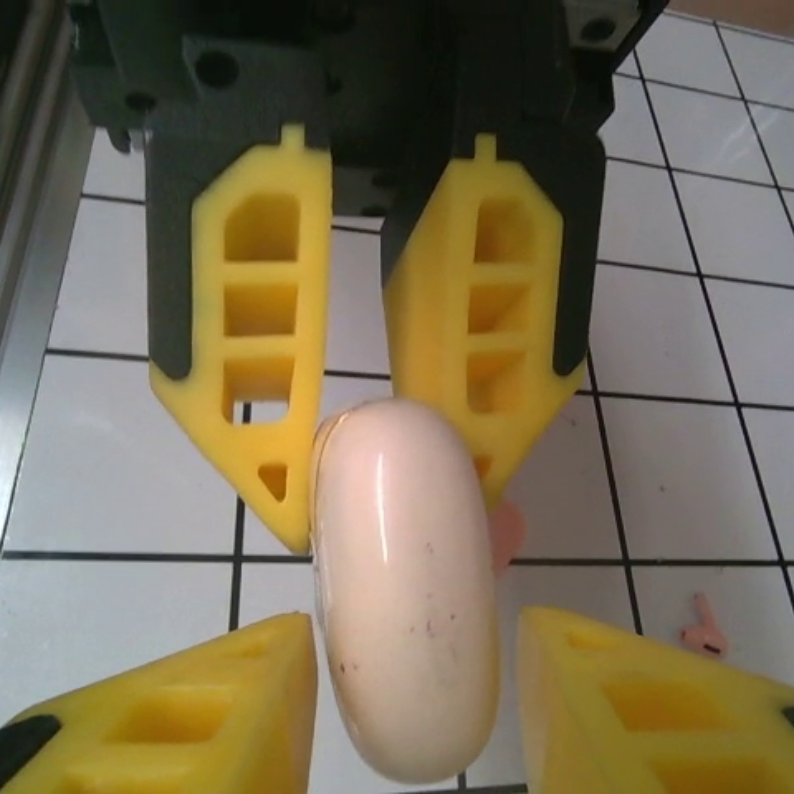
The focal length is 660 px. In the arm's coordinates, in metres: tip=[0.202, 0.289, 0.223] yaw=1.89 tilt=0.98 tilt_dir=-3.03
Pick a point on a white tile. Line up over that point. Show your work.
White tile: at (692, 505)
Going straight down, the gripper lands at: (414, 644)
Error right in the image ≈ 0.228 m
Error up in the image ≈ 0.107 m
Image right, in the arm's axes = (cos(yaw), sin(yaw)) = (cos(1.89), sin(1.89)) = (-0.314, 0.949)
Image up, in the arm's axes = (-sin(yaw), cos(yaw)) = (-0.949, -0.314)
Move = error right × image right + error up × image up = 0.228 × (-0.314, 0.949) + 0.107 × (-0.949, -0.314) = (-0.173, 0.183) m
New position = tip + move = (0.202, 0.289) + (-0.173, 0.183) = (0.029, 0.472) m
Distance to move = √((-0.173)² + 0.183²) = 0.252 m
Already lined up (within 0.02 m)? 0.252 ≥ 0.02, so no
